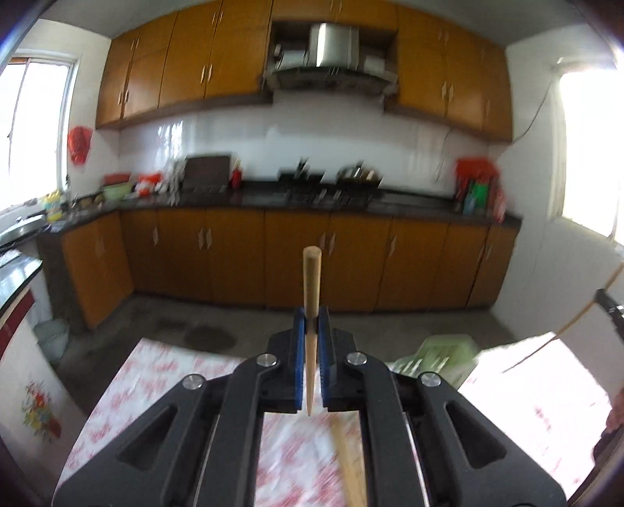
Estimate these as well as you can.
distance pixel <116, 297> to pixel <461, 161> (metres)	2.98
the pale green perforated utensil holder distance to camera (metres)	0.32
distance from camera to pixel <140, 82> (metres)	1.14
